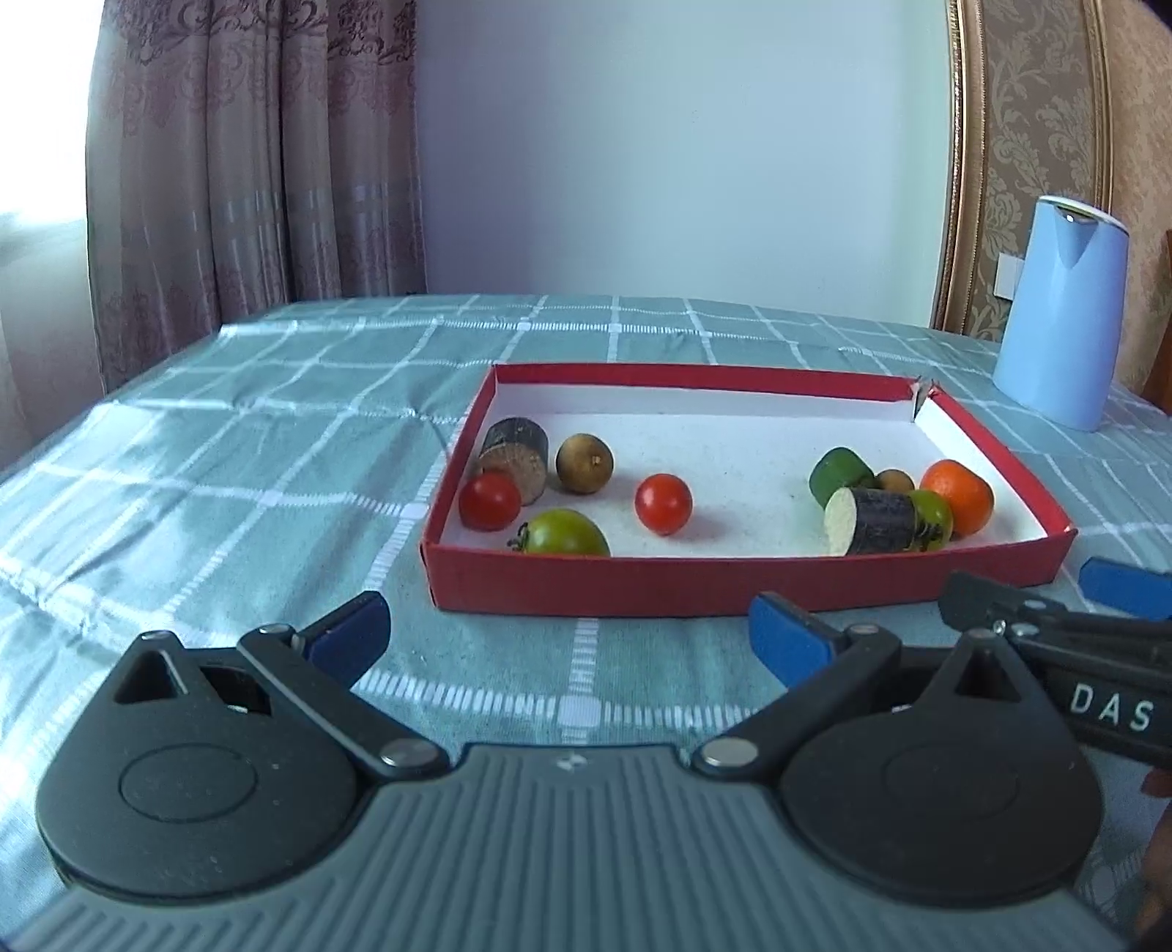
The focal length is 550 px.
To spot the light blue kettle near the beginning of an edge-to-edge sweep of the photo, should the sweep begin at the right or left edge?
Right

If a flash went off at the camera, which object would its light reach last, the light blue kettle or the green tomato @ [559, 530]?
The light blue kettle

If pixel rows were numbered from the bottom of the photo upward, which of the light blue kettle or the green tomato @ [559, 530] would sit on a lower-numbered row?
The green tomato

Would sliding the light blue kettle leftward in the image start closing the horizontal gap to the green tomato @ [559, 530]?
Yes

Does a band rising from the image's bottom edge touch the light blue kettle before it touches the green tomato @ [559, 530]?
No

